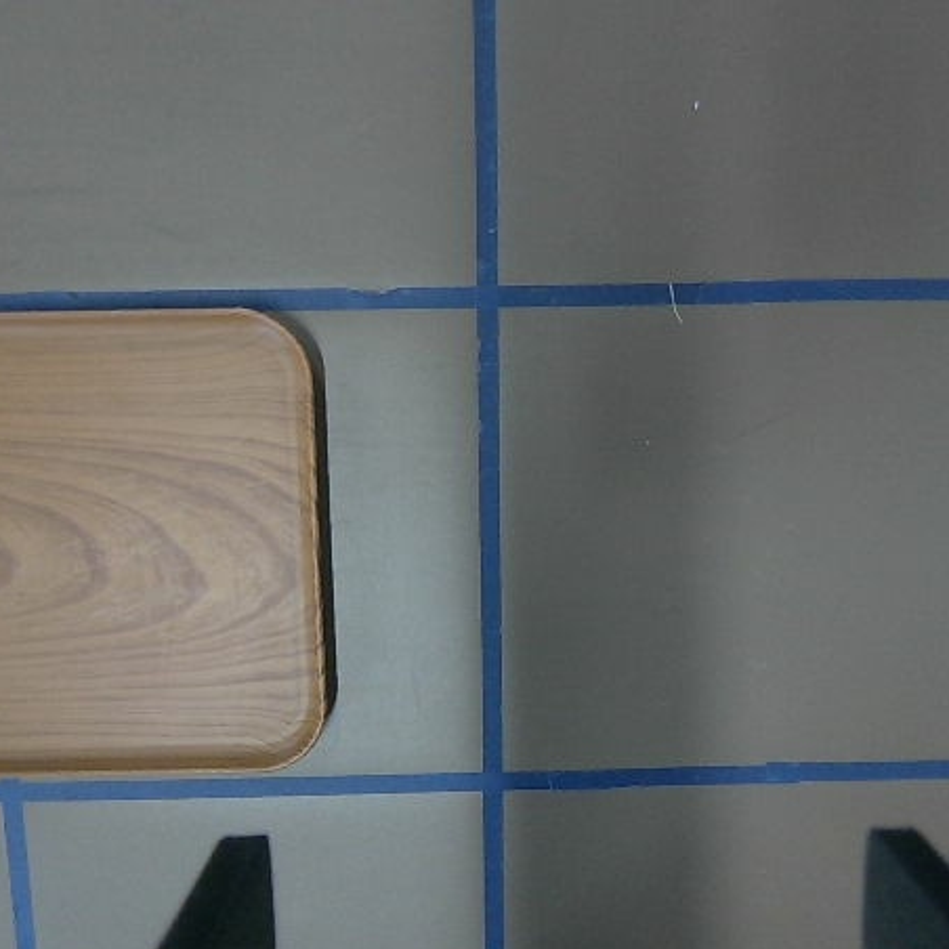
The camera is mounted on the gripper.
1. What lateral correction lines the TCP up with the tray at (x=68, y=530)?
Left by 0.213m
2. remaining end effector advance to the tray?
0.309m
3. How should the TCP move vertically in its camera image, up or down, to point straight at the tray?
Up
